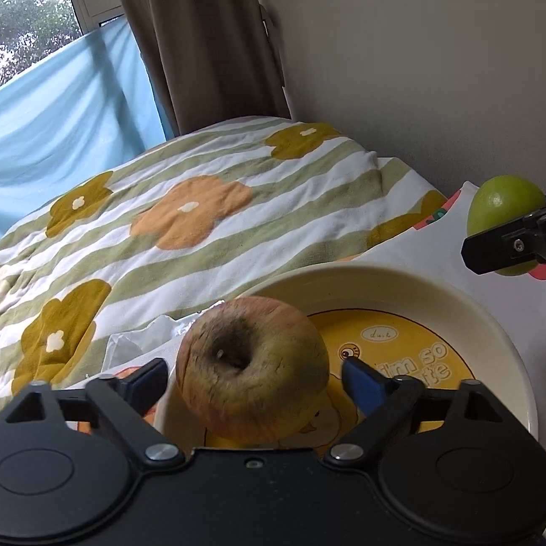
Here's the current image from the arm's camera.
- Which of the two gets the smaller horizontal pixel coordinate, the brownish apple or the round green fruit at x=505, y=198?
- the brownish apple
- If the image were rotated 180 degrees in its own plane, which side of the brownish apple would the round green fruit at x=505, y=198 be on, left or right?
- left
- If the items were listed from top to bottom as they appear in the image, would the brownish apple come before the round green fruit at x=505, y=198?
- no
